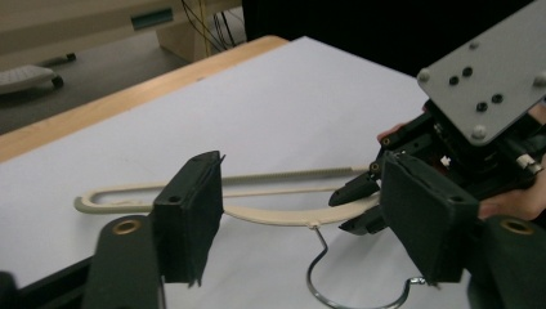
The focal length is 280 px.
> Need the camera-distance difference: the point at column 121, row 54 minus the point at column 214, row 281. Use inches.
64.8 in
> The point at column 442, row 192 and the point at column 205, row 215: distance (inches)?
2.5 in
> camera distance: the point at column 16, row 108 less than the point at column 141, row 151? Reply YES or NO.
NO
> I want to know how far the point at column 16, row 108 is from the point at column 121, row 54. Use inches.
27.6 in
> If I'm looking through this camera, how far away is the point at column 442, row 192 (inches)?
2.8 in
> What's the z-distance of the point at column 161, row 183 from the camera (inches)?
11.8 in
> How far apart are the point at column 214, row 281 and the point at column 141, row 151 in real space, point to point (inches)?
7.6 in
> In this picture, how far from the camera is the point at column 205, row 215 (inches)?
3.1 in
